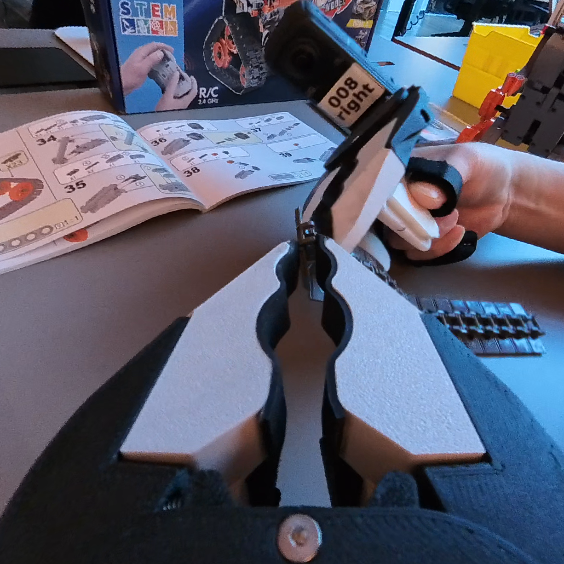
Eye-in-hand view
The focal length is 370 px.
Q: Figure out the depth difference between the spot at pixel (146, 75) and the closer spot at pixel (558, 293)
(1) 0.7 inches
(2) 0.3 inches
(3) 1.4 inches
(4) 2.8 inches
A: (4)
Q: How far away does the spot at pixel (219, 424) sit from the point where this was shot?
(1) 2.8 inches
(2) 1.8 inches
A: (1)
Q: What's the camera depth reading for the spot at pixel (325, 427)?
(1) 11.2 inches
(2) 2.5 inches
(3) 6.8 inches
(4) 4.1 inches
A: (3)
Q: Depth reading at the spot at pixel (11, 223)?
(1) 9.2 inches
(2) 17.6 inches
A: (1)
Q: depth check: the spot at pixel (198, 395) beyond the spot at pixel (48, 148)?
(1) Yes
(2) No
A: (2)
